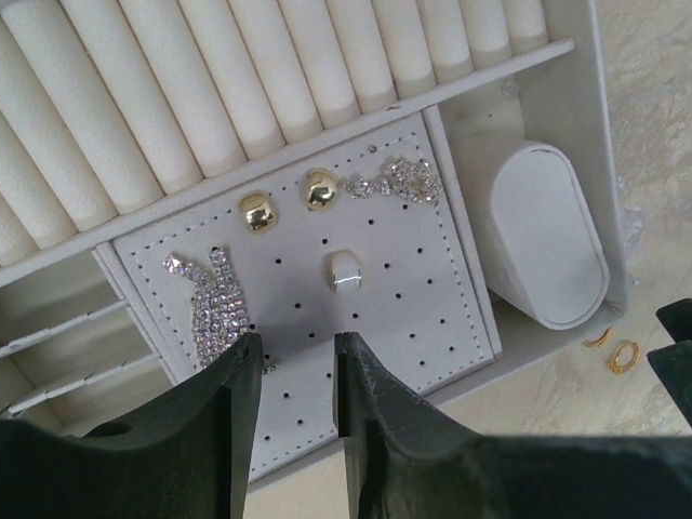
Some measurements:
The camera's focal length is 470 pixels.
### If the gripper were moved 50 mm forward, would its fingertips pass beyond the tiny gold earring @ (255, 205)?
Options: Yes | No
Yes

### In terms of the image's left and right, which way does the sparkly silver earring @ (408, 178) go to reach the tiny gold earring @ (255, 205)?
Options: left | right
left

